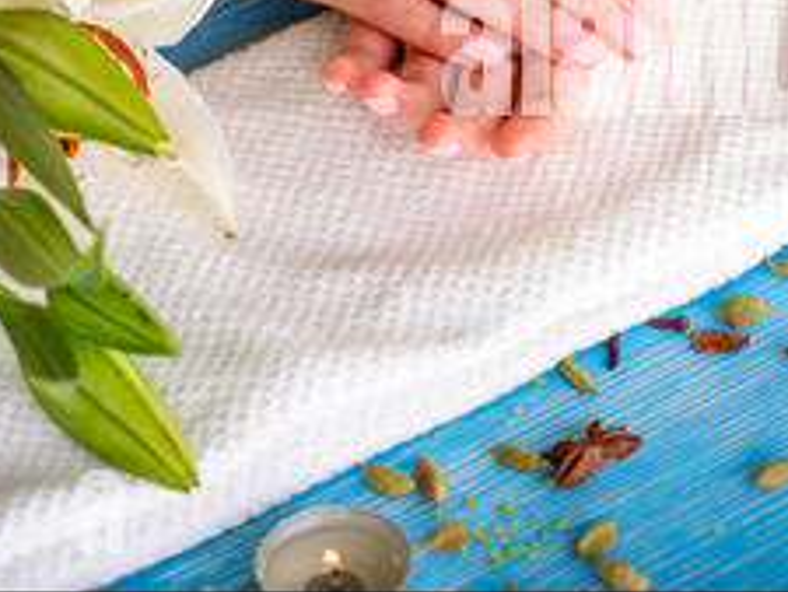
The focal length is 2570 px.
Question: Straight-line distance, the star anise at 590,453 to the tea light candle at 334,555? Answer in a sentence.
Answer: The straight-line distance between the star anise at 590,453 and the tea light candle at 334,555 is 7.1 centimeters.

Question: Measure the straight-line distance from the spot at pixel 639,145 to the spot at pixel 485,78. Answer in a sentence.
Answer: The spot at pixel 639,145 and the spot at pixel 485,78 are 5.2 centimeters apart.

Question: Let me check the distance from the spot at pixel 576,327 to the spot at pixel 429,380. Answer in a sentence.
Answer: Going straight from the spot at pixel 576,327 to the spot at pixel 429,380 covers 4.4 centimeters.

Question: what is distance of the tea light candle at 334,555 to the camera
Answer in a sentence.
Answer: In camera coordinates, the tea light candle at 334,555 has a depth of 65.5 centimeters.

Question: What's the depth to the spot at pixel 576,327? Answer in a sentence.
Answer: The camera sees the spot at pixel 576,327 at a depth of 69.1 centimeters.

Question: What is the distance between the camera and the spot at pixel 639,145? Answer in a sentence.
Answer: The camera's distance to the spot at pixel 639,145 comes out to 72.0 centimeters.

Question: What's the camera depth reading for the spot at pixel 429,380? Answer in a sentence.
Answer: The estimated depth of the spot at pixel 429,380 from the camera is 67.2 centimeters.

